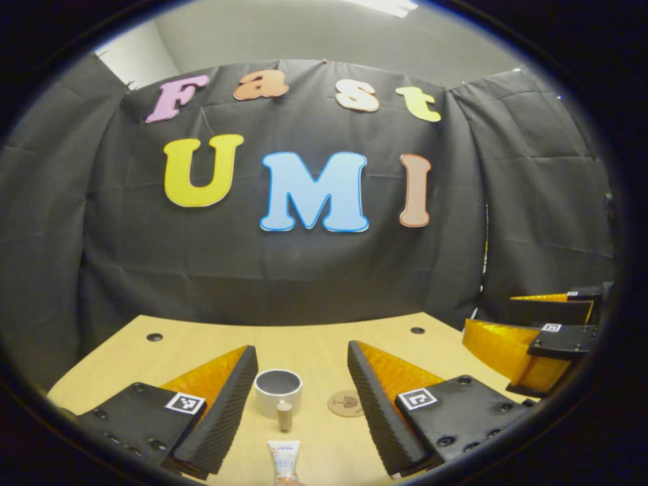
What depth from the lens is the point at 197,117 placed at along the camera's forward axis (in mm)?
567

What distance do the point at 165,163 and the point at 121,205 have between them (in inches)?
11.03

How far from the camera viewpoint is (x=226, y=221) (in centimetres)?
63.5

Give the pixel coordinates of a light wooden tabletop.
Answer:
[313,341]

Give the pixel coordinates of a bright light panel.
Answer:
(387,5)

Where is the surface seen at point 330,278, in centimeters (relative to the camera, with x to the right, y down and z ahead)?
(2.3, 13.3, 70.4)

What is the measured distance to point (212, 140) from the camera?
22.93 inches

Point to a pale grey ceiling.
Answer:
[273, 27]

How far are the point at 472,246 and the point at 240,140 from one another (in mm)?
945

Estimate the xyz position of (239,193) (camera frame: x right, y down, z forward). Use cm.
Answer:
(-26.5, -18.1, 63.0)

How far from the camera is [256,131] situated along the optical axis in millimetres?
606

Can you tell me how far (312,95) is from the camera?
1.994ft

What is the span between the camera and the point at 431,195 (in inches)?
28.25

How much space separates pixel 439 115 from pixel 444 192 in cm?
40.2

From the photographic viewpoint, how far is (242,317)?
26.82 inches

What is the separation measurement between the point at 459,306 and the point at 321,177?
80.6cm

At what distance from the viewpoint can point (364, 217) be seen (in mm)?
689
